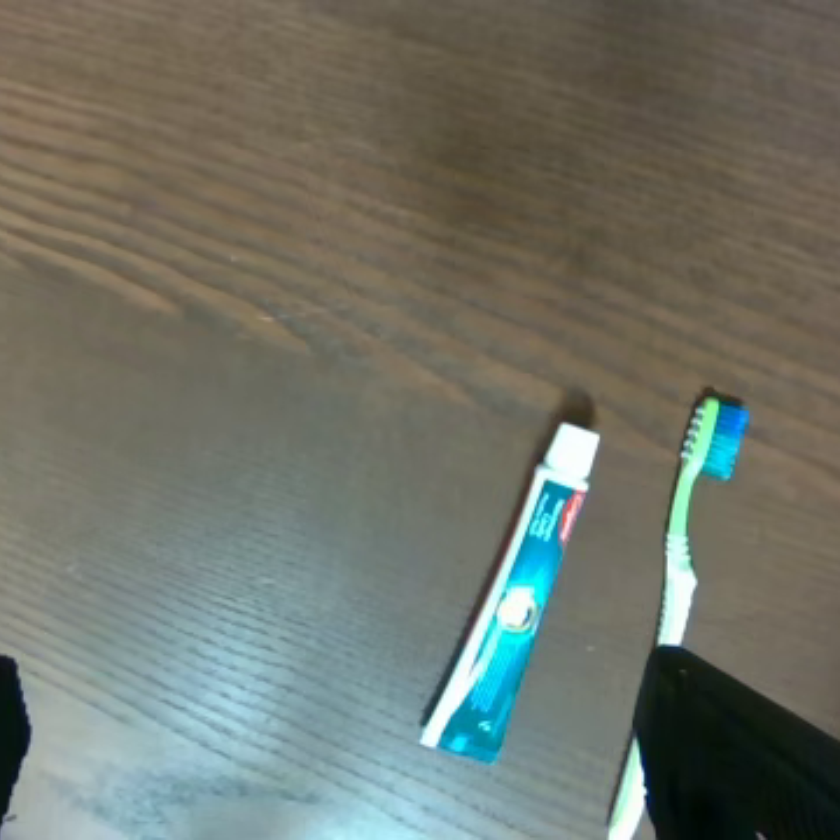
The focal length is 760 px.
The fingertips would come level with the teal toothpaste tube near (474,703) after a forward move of 16 cm.
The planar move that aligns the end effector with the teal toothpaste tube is 7 cm to the right and 17 cm down.
